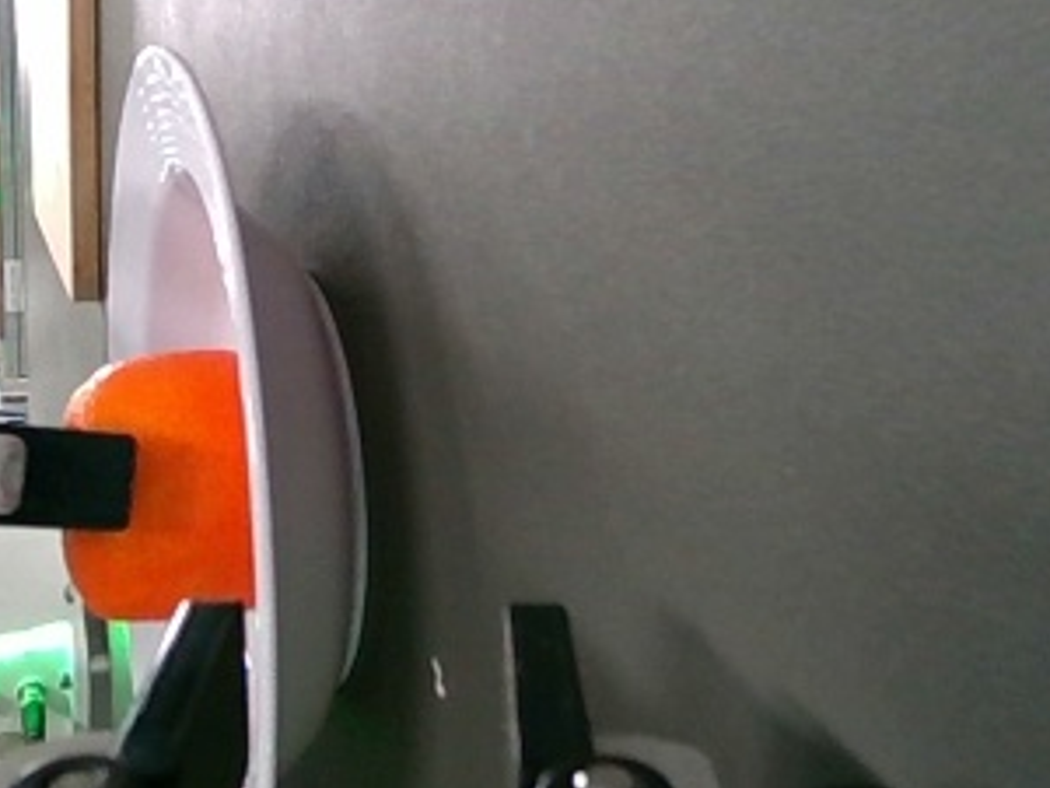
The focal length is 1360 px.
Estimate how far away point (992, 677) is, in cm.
12.0
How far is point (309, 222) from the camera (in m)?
0.332
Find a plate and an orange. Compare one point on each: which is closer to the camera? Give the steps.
Plate: pixel (250, 281), depth ≈ 25.6 cm
Orange: pixel (187, 544), depth ≈ 30.0 cm
Depths: 25.6 < 30.0
Answer: plate
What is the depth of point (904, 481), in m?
0.130
